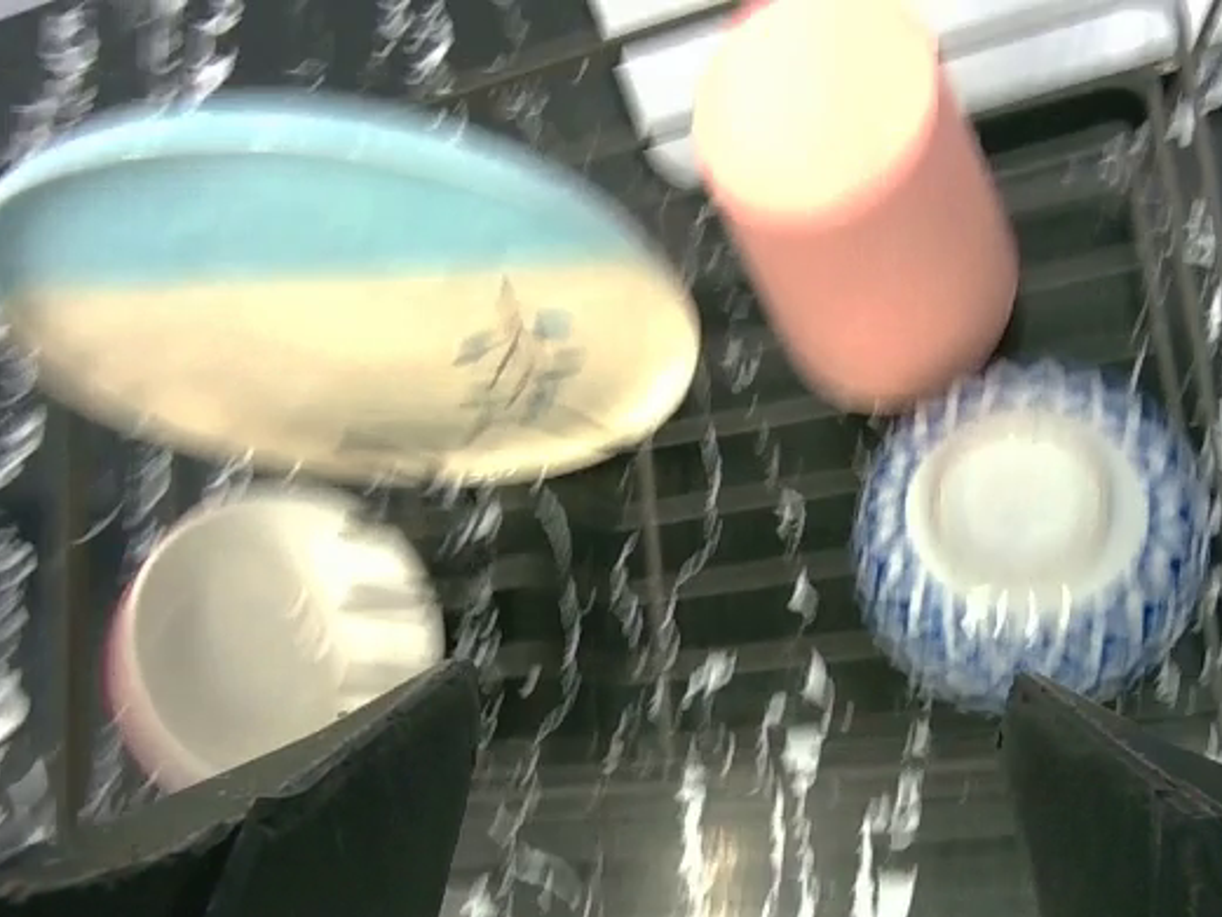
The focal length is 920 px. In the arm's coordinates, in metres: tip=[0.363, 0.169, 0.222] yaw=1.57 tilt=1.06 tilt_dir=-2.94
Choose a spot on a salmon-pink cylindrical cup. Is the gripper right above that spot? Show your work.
Salmon-pink cylindrical cup: at (838, 153)
Going straight down, the gripper lands at: (925, 703)
Offset right in the image ≈ 0.009 m (measured in the arm's xy plane; from this camera angle, the point appears left of the landing spot)
Offset up in the image ≈ 0.123 m
Image right, in the arm's axes = (cos(yaw), sin(yaw)) = (cos(1.57), sin(1.57)) = (0.001, 1.000)
Image up, in the arm's axes = (-sin(yaw), cos(yaw)) = (-1.000, 0.001)
Move = offset right × image right + offset up × image up = 0.009 × (0.001, 1.000) + 0.123 × (-1.000, 0.001) = (-0.123, 0.009) m
Goal = tip + move = (0.363, 0.169) + (-0.123, 0.009) = (0.240, 0.178) m
Distance to move = √((-0.123)² + 0.009²) = 0.123 m
Lined up (within 0.02 m)? 0.123 ≥ 0.02, so no
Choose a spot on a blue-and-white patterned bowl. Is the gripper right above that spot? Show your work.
Blue-and-white patterned bowl: at (1030, 533)
Going straight down, the gripper lands at: (925, 703)
Offset right in the image ≈ 0.043 m
Offset up in the image ≈ 0.046 m
Image right, in the arm's axes = (cos(yaw), sin(yaw)) = (cos(1.57), sin(1.57)) = (0.001, 1.000)
Image up, in the arm's axes = (-sin(yaw), cos(yaw)) = (-1.000, 0.001)
Move = offset right × image right + offset up × image up = 0.043 × (0.001, 1.000) + 0.046 × (-1.000, 0.001) = (-0.046, 0.043) m
Goal = tip + move = (0.363, 0.169) + (-0.046, 0.043) = (0.317, 0.212) m
Distance to move = √((-0.046)² + 0.043²) = 0.063 m
Lined up (within 0.02 m)? 0.063 ≥ 0.02, so no
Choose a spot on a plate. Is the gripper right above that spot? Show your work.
Plate: at (334, 287)
Going straight down, the gripper lands at: (925, 703)
Offset right in the image ≈ -0.145 m
Offset up in the image ≈ 0.121 m
Image right, in the arm's axes = (cos(yaw), sin(yaw)) = (cos(1.57), sin(1.57)) = (0.001, 1.000)
Image up, in the arm's axes = (-sin(yaw), cos(yaw)) = (-1.000, 0.001)
Move = offset right × image right + offset up × image up = -0.145 × (0.001, 1.000) + 0.121 × (-1.000, 0.001) = (-0.121, -0.145) m
Goal = tip + move = (0.363, 0.169) + (-0.121, -0.145) = (0.242, 0.024) m
Distance to move = √((-0.121)² + (-0.145)²) = 0.189 m
Lined up (within 0.02 m)? 0.189 ≥ 0.02, so no
